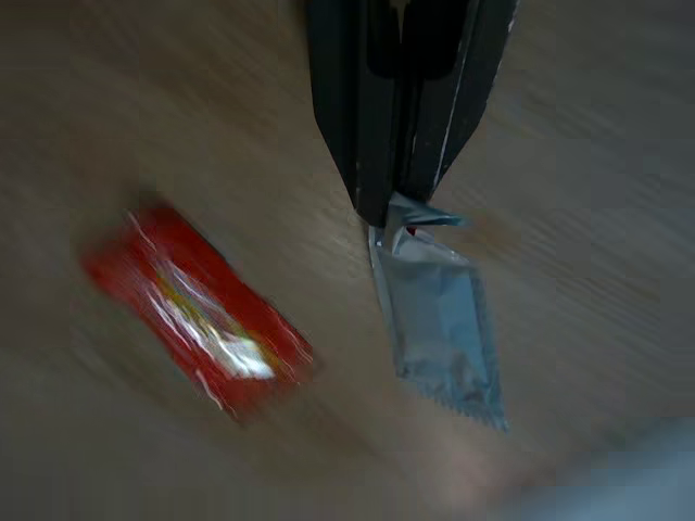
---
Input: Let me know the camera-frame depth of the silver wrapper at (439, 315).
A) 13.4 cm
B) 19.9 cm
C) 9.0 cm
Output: A
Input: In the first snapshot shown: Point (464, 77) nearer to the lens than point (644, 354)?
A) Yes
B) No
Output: A
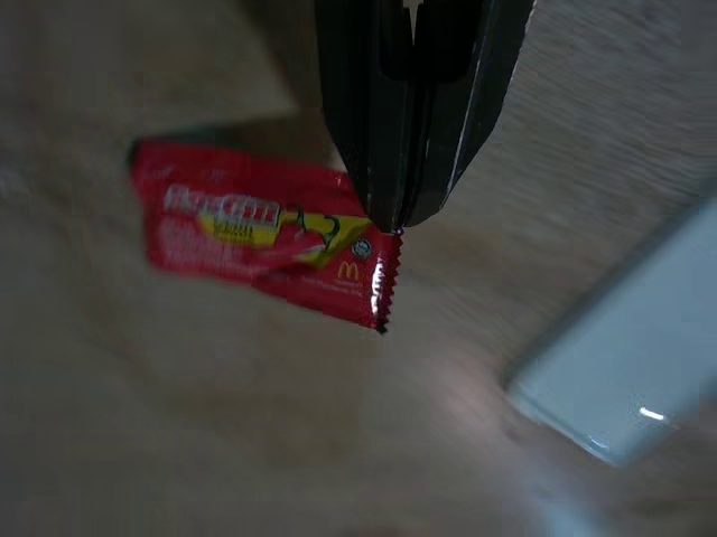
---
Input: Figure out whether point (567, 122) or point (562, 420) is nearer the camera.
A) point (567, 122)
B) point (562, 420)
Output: A
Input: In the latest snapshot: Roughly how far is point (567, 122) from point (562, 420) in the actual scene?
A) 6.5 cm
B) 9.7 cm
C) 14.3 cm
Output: C
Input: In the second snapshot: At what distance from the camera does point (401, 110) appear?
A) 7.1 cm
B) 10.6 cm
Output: A
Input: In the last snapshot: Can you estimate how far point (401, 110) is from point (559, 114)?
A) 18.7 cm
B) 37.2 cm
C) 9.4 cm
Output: C
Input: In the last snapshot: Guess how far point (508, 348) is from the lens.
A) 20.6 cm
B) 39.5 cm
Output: A
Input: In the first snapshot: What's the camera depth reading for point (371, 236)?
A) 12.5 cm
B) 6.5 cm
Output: A
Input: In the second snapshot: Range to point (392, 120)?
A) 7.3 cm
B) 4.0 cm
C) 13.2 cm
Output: A
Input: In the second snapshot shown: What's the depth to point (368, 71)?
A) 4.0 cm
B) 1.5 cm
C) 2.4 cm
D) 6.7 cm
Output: D
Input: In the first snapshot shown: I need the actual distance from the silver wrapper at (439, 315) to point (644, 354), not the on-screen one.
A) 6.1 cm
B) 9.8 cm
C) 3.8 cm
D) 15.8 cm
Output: B
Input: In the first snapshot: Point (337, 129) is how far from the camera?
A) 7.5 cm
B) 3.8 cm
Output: A
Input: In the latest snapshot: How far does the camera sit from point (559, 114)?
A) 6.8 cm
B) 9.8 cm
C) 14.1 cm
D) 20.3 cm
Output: C
